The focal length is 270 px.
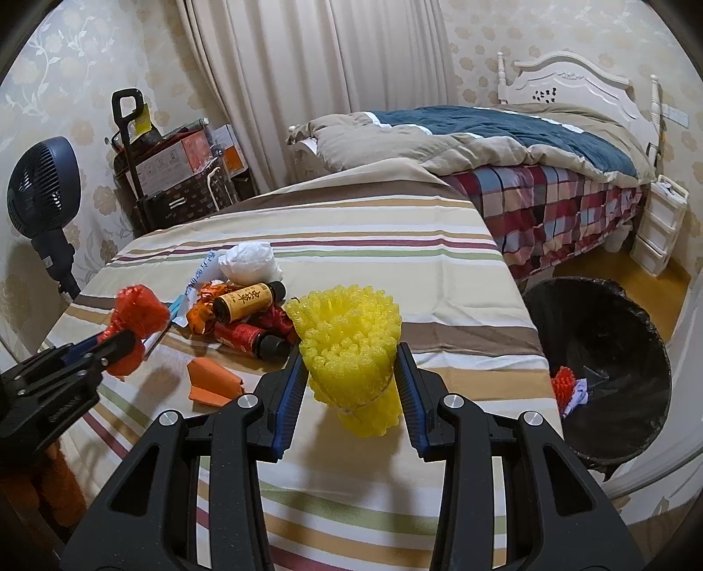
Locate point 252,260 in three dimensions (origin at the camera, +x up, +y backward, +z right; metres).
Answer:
(0.021, -0.239, -0.092)

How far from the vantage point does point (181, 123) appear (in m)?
1.48

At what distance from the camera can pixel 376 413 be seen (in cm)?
11.7

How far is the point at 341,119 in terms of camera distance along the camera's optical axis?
104.9 centimetres

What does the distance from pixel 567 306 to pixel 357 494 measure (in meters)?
0.38

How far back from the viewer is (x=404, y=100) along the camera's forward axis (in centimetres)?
189.3

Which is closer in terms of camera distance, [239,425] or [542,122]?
[239,425]

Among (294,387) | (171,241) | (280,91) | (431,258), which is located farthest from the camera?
(280,91)

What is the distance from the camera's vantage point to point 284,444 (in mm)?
68

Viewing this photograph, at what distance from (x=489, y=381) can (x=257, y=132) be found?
207.3 centimetres

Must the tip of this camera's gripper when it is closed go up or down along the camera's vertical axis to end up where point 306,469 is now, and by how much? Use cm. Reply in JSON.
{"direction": "down", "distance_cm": 7.5}

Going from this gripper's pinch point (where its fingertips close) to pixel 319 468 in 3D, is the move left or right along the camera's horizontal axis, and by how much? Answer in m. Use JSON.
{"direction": "left", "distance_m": 0.020}

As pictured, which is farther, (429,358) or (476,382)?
(429,358)

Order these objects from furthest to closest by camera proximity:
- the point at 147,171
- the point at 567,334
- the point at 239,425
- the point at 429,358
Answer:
the point at 147,171, the point at 567,334, the point at 429,358, the point at 239,425

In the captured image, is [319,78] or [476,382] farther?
[319,78]

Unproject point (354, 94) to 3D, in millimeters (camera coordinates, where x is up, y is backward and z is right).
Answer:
(1414, -1676, 18)

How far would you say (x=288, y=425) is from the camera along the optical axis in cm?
7.6

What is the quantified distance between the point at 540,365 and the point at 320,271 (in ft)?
0.74

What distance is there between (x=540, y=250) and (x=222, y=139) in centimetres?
183.5

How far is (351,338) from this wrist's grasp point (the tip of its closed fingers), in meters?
0.03

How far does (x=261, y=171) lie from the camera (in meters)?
1.85

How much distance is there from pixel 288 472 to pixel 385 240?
0.25m

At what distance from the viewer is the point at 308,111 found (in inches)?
67.43

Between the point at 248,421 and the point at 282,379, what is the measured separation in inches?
0.88

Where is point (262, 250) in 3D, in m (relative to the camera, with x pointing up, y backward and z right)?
(0.032, -0.247, -0.086)

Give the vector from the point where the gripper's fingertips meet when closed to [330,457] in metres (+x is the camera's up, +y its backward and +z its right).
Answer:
(-0.068, -0.008, -0.014)

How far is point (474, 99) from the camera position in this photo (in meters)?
2.03
